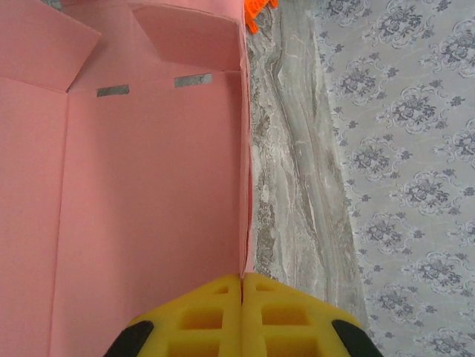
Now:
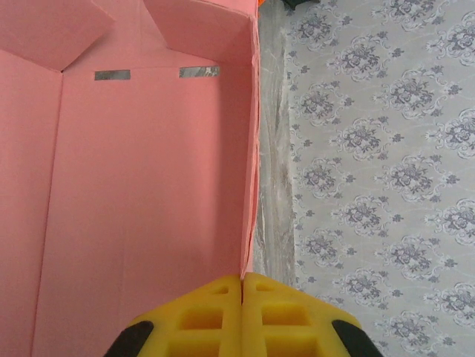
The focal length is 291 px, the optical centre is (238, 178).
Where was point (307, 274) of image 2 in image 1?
[372, 263]
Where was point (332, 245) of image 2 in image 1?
[396, 230]
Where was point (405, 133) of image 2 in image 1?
[466, 94]
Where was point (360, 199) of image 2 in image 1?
[421, 176]
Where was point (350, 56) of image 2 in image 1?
[387, 22]
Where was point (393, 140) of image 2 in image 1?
[452, 104]
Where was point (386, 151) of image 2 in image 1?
[444, 118]
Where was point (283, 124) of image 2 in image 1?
[322, 109]
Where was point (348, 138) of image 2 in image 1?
[397, 112]
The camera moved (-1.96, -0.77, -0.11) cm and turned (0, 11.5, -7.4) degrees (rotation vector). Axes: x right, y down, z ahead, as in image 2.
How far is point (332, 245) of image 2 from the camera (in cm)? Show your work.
Match in image 1: (396, 230)
Lens distortion: small
Without the rotation = (396, 230) rotated by (0, -11.5, 7.4) degrees = (320, 241)
Parallax in x = 320 - 332 = -12 px
Pixels from centre = 320 - 238 = 82 px
Depth = (focal length * move right - pixels from centre * move ahead) / parallax = (291 * (-1.96) - 82 * (-0.11)) / (-12) = (-570.36 - (-9.02)) / (-12) = -561.34 / (-12) = 46.8 cm
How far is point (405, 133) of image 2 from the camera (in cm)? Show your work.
Match in image 1: (466, 94)
Lens distortion: small
Without the rotation = (466, 94) rotated by (0, -11.5, 7.4) degrees = (391, 127)
Parallax in x = 391 - 405 = -14 px
Pixels from centre = 391 - 238 = 153 px
Depth = (focal length * move right - pixels from centre * move ahead) / parallax = (291 * (-1.96) - 153 * (-0.11)) / (-14) = (-570.36 - (-16.83)) / (-14) = -553.53 / (-14) = 39.5 cm
